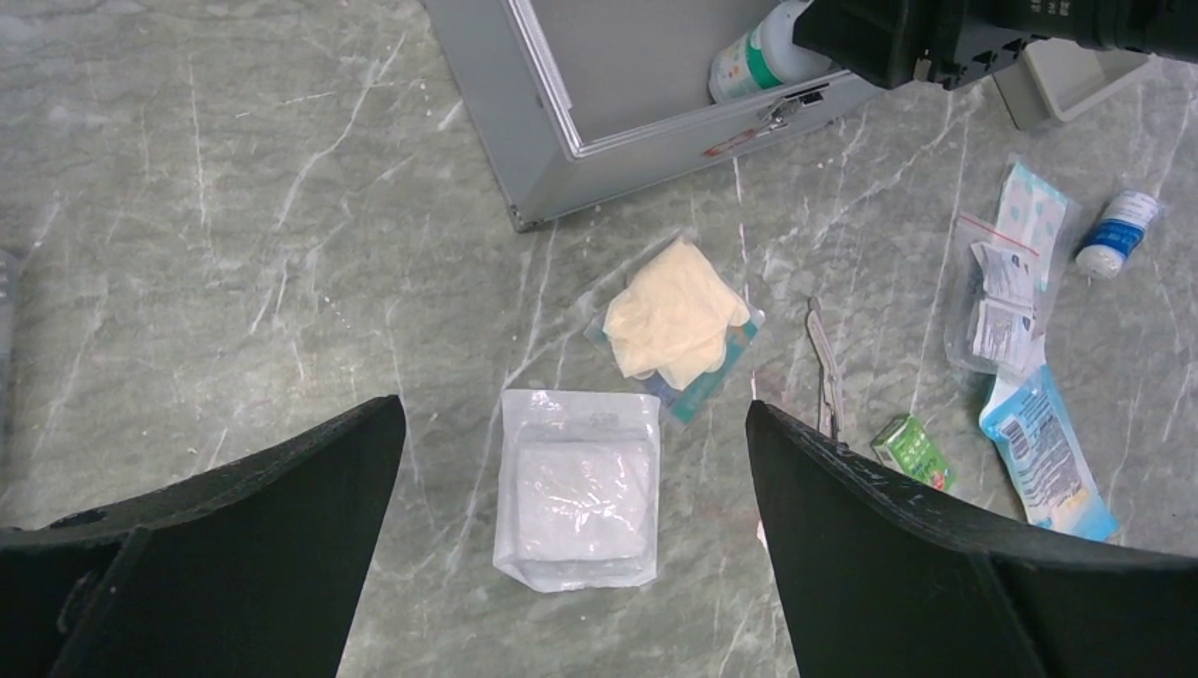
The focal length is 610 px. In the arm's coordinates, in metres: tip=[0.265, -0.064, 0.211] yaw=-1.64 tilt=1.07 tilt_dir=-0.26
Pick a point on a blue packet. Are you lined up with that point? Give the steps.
Blue packet: pixel (1024, 423)
Where the gripper would land if lowered straight down: (466, 425)
Offset right in the image ~ 0.408 m
Offset up in the image ~ 0.006 m
Image right, in the arm's axes = (cos(yaw), sin(yaw)) = (cos(-1.64), sin(-1.64)) = (-0.069, -0.998)
Image up, in the arm's axes = (-sin(yaw), cos(yaw)) = (0.998, -0.069)
Move = offset right * image right + offset up * image up = 0.408 * (-0.069, -0.998) + 0.006 * (0.998, -0.069) = (-0.022, -0.408) m
New position = tip + move = (0.265, -0.064) + (-0.022, -0.408) = (0.243, -0.472) m
Distance to move = sqrt((-0.022)**2 + (-0.408)**2) = 0.409 m
Lined up (within 0.02 m)? 0.409 >= 0.02, so no
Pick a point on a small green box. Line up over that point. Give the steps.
Small green box: pixel (904, 448)
Where the gripper would land if lowered straight down: (466, 425)
Offset right in the image ~ 0.290 m
Offset up in the image ~ -0.012 m
Image right, in the arm's axes = (cos(yaw), sin(yaw)) = (cos(-1.64), sin(-1.64)) = (-0.069, -0.998)
Image up, in the arm's axes = (-sin(yaw), cos(yaw)) = (0.998, -0.069)
Move = offset right * image right + offset up * image up = 0.290 * (-0.069, -0.998) + (-0.012) * (0.998, -0.069) = (-0.032, -0.289) m
New position = tip + move = (0.265, -0.064) + (-0.032, -0.289) = (0.233, -0.353) m
Distance to move = sqrt((-0.032)**2 + (-0.289)**2) = 0.291 m
Lined up before the move (within 0.02 m)? 0.291 >= 0.02, so no
